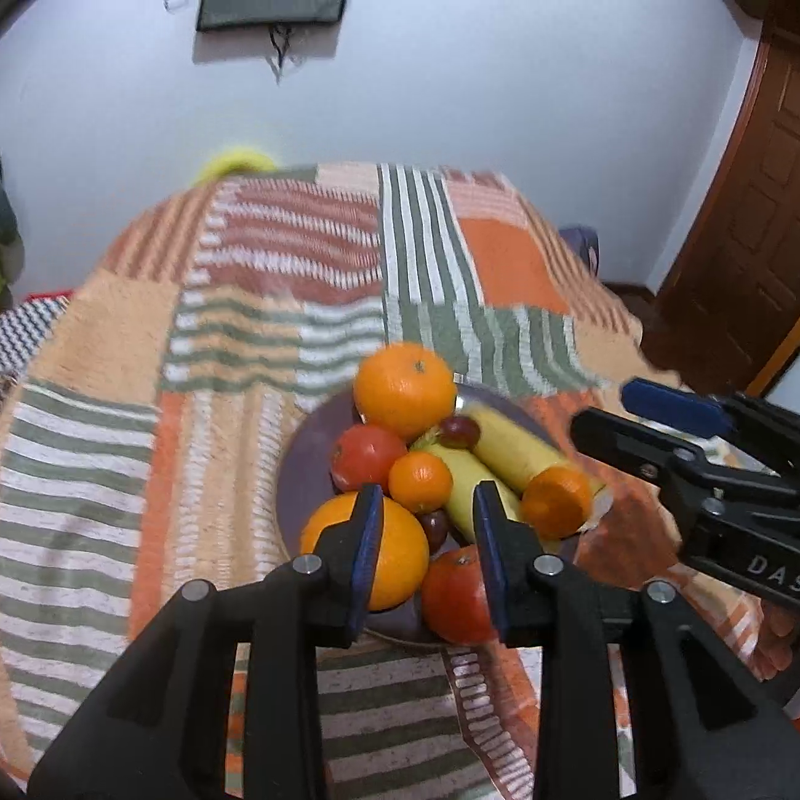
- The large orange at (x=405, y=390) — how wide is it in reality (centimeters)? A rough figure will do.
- 6 cm
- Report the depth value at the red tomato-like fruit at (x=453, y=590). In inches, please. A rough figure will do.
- 6 in
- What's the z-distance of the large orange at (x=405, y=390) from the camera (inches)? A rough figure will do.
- 9 in
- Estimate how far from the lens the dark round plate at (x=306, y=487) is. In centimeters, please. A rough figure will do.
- 21 cm
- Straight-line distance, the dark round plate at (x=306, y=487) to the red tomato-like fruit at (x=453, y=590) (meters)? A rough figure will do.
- 0.11 m
